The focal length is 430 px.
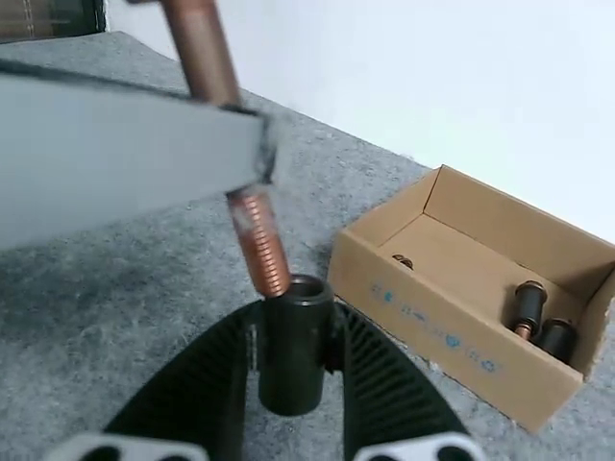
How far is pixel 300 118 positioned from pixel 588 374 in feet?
1.351

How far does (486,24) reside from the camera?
0.390 m

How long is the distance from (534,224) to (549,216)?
0.040 feet

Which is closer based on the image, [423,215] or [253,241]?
[253,241]

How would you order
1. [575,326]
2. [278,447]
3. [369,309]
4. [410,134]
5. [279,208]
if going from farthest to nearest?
[410,134] > [279,208] > [575,326] > [369,309] > [278,447]

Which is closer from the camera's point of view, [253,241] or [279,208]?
[253,241]

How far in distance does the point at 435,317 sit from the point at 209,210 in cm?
19.5

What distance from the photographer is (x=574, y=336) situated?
27.8 centimetres

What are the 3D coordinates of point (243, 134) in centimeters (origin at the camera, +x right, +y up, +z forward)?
(-1.5, 1.9, 8.4)

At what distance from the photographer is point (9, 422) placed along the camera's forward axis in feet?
0.633

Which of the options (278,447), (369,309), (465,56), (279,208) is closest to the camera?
(278,447)

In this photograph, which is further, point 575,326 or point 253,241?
point 575,326

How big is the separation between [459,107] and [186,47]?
0.400 m

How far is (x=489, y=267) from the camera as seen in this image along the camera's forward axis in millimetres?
349

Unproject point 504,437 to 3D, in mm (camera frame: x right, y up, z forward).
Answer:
(99, -110, 231)

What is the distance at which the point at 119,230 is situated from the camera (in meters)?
0.308

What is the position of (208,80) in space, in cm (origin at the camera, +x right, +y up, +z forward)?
(-2.2, 2.9, 8.4)

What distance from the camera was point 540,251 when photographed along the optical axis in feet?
1.127

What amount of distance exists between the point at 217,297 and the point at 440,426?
0.699 ft

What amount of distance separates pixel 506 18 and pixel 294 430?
373 mm

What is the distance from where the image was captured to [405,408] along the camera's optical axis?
0.085m

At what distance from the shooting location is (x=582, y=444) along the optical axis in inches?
9.27

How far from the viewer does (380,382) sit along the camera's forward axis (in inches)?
3.68
